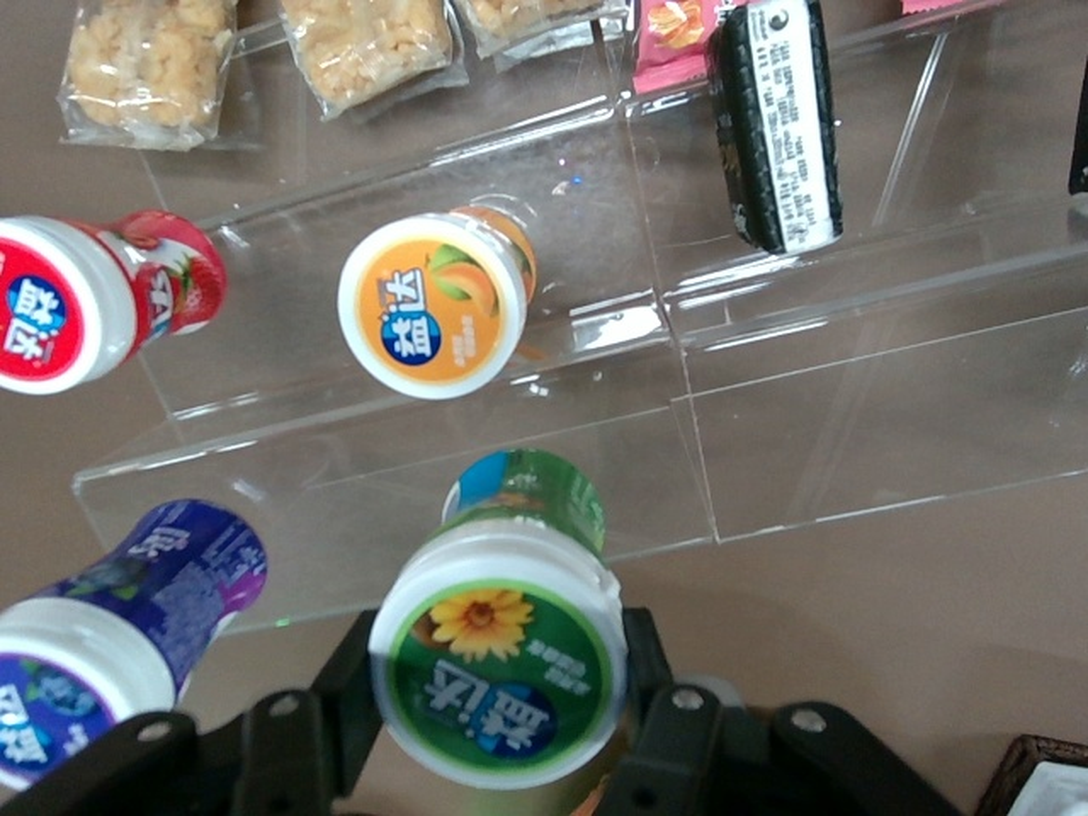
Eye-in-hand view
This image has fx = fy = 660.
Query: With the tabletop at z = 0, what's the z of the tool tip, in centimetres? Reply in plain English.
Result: The tool tip's height over the tabletop is 23.0 cm.
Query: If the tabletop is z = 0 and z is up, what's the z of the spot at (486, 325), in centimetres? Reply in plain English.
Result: The spot at (486, 325) is 16.9 cm above the tabletop.
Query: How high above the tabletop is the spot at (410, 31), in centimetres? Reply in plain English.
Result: Relative to the tabletop, the height of the spot at (410, 31) is 5.6 cm.
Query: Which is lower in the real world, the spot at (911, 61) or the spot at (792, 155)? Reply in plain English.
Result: Of the spot at (911, 61) and the spot at (792, 155), the spot at (911, 61) is lower.
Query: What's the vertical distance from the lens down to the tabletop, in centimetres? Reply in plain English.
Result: The lens's height over the tabletop is 35.8 cm.
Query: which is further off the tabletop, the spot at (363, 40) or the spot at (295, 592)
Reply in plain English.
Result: Of the spot at (363, 40) and the spot at (295, 592), the spot at (295, 592) is higher.
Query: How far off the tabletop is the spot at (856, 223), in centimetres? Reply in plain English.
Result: The spot at (856, 223) is 0.0 cm above the tabletop.
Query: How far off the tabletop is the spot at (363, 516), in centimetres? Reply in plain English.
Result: Relative to the tabletop, the height of the spot at (363, 516) is 14.6 cm.
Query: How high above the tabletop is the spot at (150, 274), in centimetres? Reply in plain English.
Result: The spot at (150, 274) is 13.6 cm above the tabletop.
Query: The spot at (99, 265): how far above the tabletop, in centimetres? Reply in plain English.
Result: Measured up from the tabletop, the spot at (99, 265) is at 16.0 cm.
